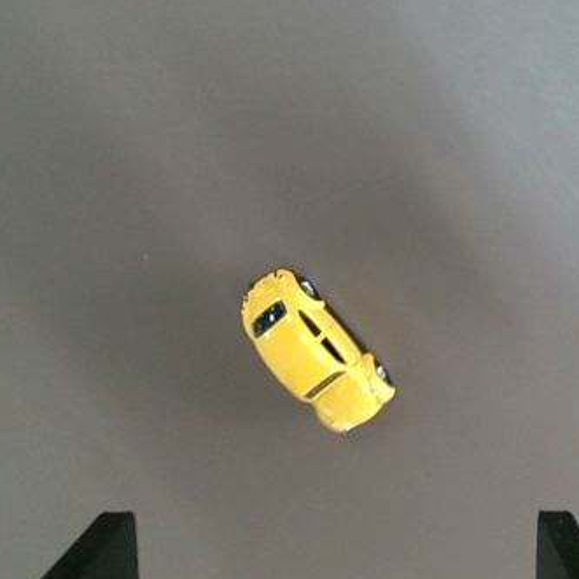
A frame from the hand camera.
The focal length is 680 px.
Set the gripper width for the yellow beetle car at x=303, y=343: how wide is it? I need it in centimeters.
The true width of the yellow beetle car at x=303, y=343 is 4.9 centimetres.
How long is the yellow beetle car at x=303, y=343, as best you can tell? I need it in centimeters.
End to end, the yellow beetle car at x=303, y=343 spans about 10.6 centimetres.
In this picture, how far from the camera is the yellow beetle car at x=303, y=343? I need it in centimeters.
Measured from the camera, the yellow beetle car at x=303, y=343 is 38.4 centimetres away.
